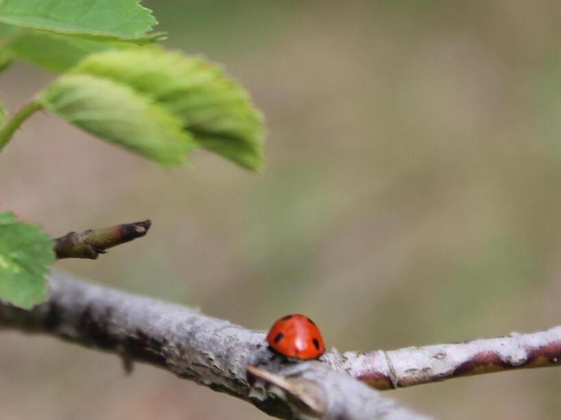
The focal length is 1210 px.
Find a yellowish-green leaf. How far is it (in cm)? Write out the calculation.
Location: (190, 97)
Edge pixels: (97, 53), (263, 140)
Apparent span = √((263 - 97)² + (140 - 53)²) = 187 px
Real span ≈ 2.1 cm
Distance from the camera = focal length · real span / apparent span = 1210 · 2.1 / 187 = 13.6 cm
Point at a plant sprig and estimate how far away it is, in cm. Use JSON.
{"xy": [25, 26], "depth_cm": 12.7}
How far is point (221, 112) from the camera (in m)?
0.135
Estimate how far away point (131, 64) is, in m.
0.134
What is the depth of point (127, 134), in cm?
12.9
